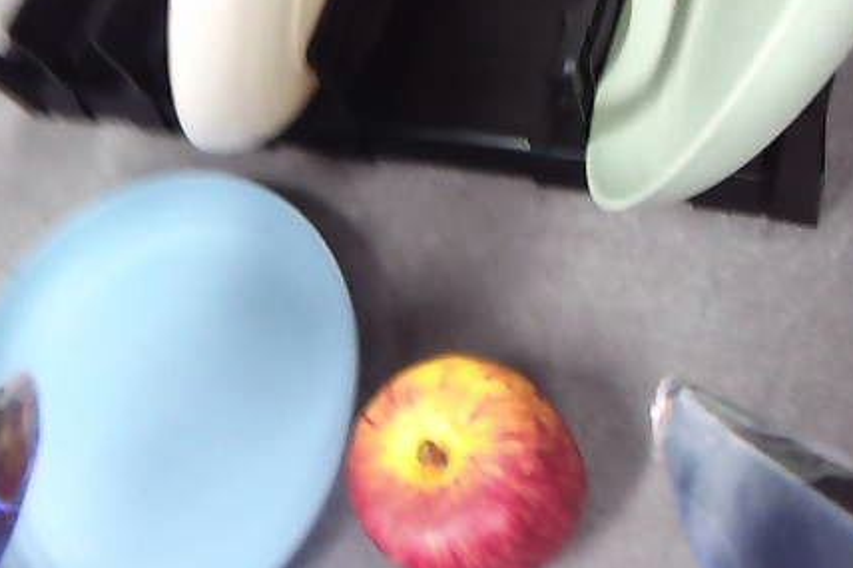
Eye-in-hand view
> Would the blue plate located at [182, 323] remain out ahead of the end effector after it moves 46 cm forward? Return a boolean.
false
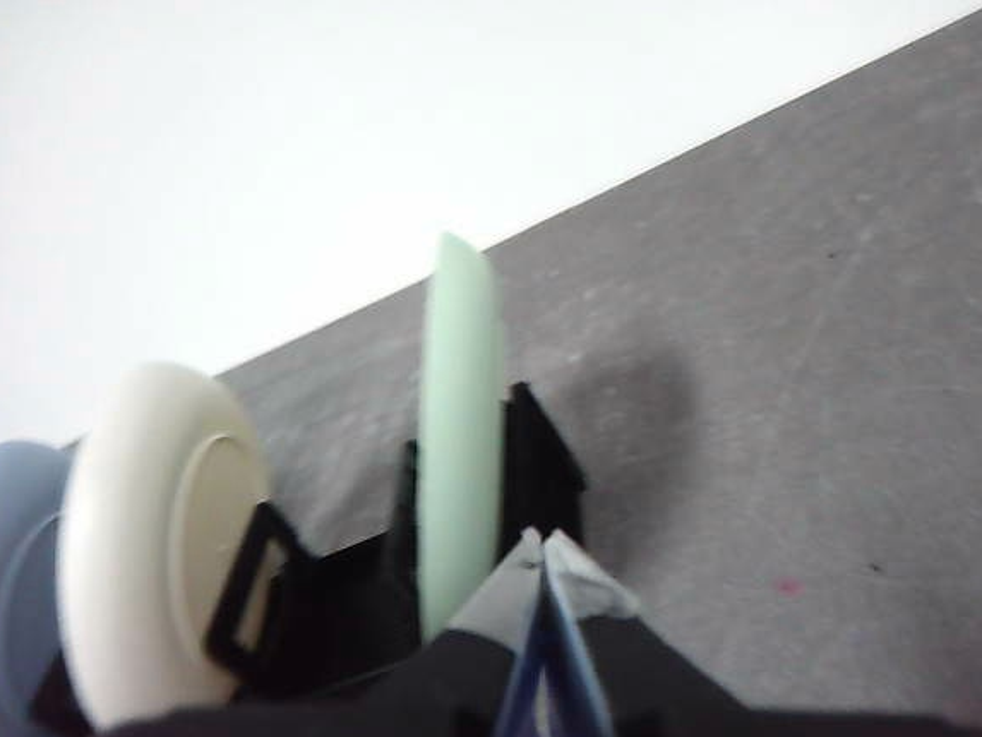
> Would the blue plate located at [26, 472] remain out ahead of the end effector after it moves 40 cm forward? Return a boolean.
false
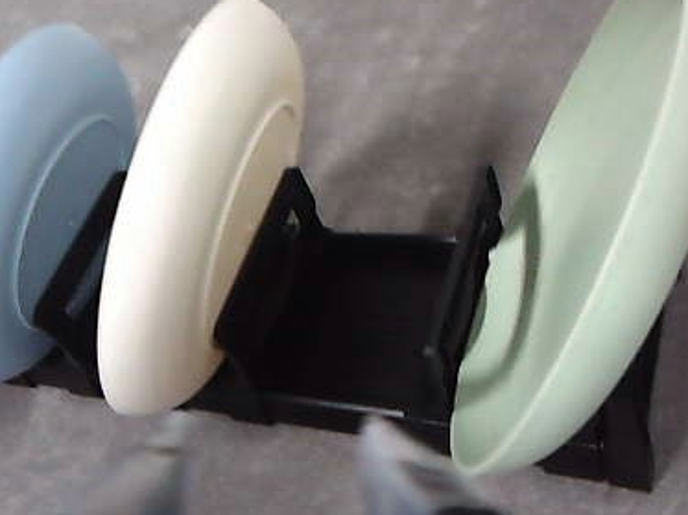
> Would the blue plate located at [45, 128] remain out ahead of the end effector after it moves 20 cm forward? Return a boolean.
true
